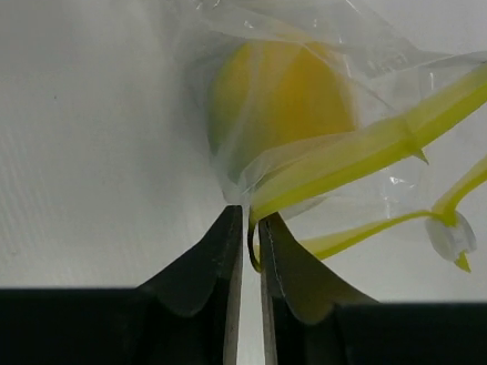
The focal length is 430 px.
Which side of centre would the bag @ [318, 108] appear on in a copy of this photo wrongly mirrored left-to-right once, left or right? Left.
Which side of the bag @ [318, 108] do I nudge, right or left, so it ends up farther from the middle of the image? Left.
